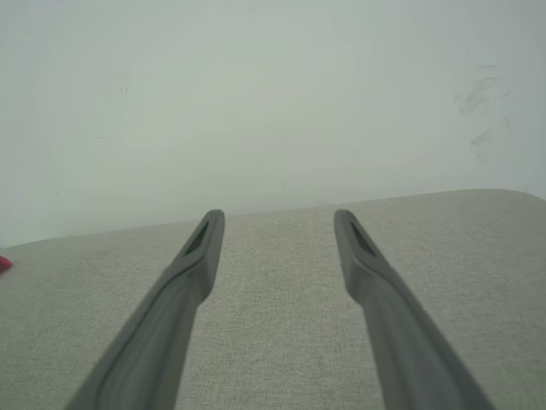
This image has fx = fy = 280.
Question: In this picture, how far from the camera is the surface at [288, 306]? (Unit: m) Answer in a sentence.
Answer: From the viewpoint of this photo, the surface at [288, 306] is 0.280 m away.

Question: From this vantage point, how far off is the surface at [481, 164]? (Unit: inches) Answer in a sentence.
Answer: From the viewpoint of this photo, the surface at [481, 164] is 23.4 in away.

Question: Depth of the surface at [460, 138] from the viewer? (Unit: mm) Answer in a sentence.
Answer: The camera sees the surface at [460, 138] at a depth of 576 mm.

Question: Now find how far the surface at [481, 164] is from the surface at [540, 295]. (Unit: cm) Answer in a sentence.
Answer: In the real scene, the surface at [540, 295] and the surface at [481, 164] are separated by 44.7 cm, point to point.

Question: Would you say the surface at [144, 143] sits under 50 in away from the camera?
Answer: yes

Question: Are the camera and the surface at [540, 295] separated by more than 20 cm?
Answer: yes

